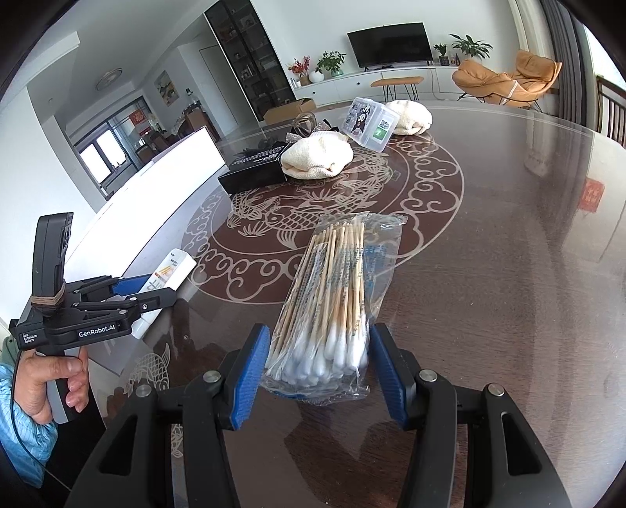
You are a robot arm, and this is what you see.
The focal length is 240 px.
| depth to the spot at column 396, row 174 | 224 millimeters |
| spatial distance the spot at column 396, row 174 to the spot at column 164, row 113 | 5900 millimeters |
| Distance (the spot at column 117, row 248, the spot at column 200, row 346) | 309 millimeters |
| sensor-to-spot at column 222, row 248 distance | 240 millimeters |
